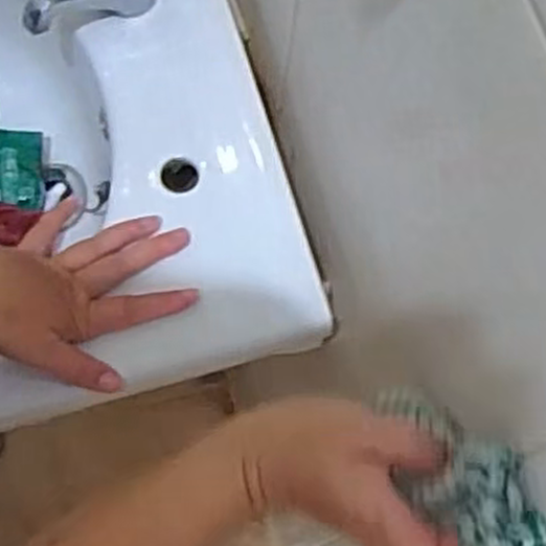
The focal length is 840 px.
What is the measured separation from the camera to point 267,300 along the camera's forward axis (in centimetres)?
53.8

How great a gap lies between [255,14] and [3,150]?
0.761 ft

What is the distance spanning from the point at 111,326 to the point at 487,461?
27.0cm

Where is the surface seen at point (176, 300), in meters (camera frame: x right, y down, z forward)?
(-0.061, 0.018, 0.528)

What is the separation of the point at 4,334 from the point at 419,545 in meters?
0.255

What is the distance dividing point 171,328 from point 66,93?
0.266 metres

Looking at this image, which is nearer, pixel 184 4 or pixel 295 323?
pixel 295 323

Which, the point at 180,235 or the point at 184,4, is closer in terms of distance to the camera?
the point at 180,235

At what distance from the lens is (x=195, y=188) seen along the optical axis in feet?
1.871

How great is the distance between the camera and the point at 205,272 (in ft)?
1.808

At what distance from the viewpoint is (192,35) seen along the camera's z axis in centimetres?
61.5

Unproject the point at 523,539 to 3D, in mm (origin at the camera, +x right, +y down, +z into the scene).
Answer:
(96, 102, 317)

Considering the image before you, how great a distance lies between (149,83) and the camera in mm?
601

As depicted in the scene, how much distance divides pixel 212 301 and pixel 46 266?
10.6cm

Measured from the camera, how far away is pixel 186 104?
596mm

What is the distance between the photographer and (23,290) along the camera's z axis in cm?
47.4

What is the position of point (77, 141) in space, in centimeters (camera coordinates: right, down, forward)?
(-16.3, -11.0, 70.3)

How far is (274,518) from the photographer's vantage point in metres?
1.277

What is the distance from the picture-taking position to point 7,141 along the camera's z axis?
0.687 m

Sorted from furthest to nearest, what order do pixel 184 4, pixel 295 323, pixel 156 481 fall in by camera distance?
1. pixel 184 4
2. pixel 295 323
3. pixel 156 481

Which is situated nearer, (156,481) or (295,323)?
(156,481)

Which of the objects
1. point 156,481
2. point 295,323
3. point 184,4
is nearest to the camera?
point 156,481

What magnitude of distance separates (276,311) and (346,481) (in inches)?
7.06
